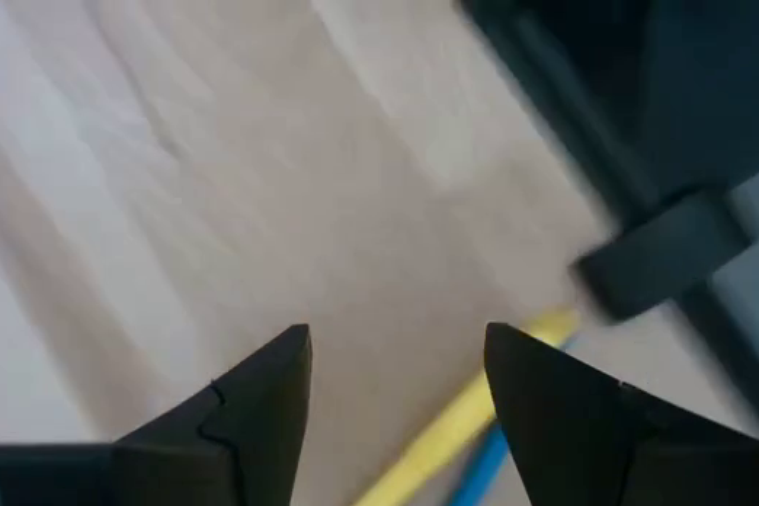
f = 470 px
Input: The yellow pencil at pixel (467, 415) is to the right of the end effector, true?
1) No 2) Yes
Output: 2) Yes
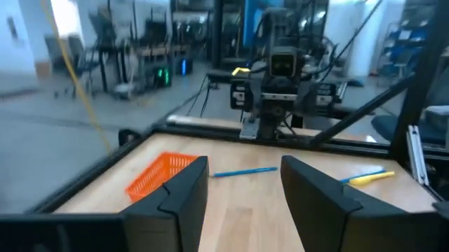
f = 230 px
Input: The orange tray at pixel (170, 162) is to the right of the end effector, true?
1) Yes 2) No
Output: 2) No
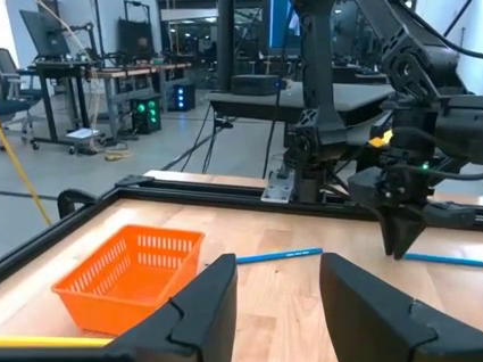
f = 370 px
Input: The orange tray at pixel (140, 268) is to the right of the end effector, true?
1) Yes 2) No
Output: 2) No
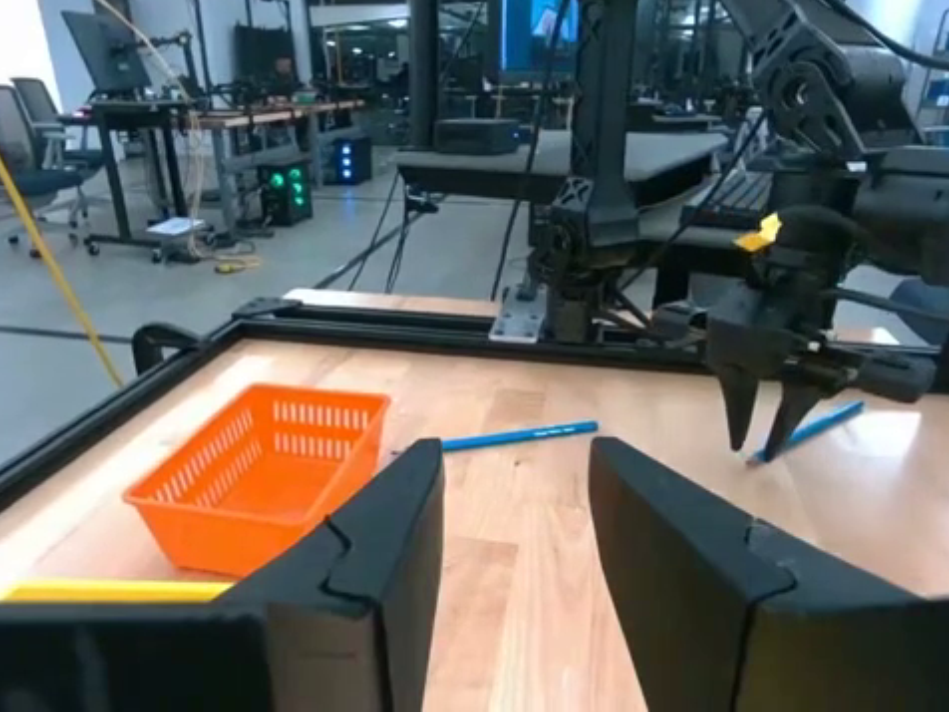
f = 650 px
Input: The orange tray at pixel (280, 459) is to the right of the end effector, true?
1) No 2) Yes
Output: 1) No
